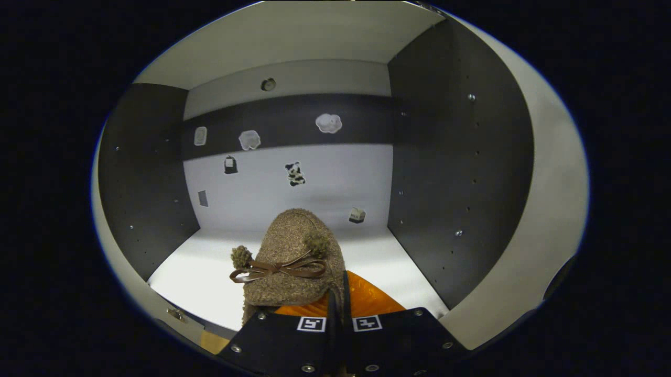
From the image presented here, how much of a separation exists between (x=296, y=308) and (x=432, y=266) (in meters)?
0.215

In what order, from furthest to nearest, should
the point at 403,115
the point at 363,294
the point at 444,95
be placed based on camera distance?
1. the point at 403,115
2. the point at 444,95
3. the point at 363,294

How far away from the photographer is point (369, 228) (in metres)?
0.415

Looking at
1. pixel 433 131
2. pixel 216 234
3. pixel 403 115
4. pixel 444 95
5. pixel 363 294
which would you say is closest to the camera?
pixel 363 294

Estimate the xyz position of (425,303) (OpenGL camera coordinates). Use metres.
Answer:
(0.124, -0.177, -0.160)

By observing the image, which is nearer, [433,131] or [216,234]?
[433,131]

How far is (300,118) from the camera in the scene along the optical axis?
0.304 meters

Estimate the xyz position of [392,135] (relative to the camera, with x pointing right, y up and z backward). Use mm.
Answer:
(123, 144, -338)

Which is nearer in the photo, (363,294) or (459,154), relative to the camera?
(363,294)

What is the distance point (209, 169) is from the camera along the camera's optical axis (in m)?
0.314

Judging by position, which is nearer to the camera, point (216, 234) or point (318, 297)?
point (318, 297)

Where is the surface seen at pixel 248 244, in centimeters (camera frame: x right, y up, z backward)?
(-20.1, -13.4, -32.7)

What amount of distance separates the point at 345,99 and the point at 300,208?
0.954 feet

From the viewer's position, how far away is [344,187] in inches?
14.53

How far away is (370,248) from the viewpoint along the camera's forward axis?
1.071ft

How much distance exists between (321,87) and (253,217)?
372 millimetres

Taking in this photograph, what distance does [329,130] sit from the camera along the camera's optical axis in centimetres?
32.1

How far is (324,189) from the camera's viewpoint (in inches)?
14.41

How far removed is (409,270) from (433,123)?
269 mm

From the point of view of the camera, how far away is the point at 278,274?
0.384 feet

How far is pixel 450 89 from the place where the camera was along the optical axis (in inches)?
5.14

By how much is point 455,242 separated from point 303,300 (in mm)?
183

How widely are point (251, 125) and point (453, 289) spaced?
47.6 centimetres
